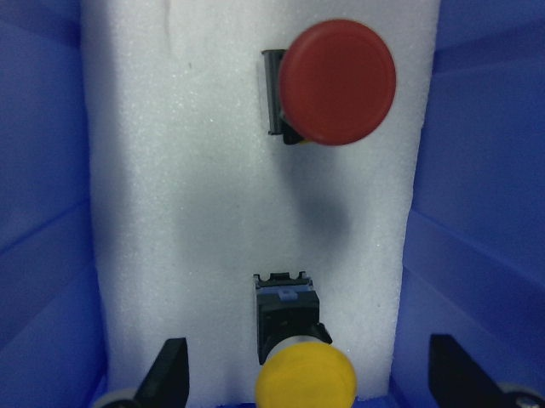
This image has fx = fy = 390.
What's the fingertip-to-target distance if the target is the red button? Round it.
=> The red button is 11 cm away.
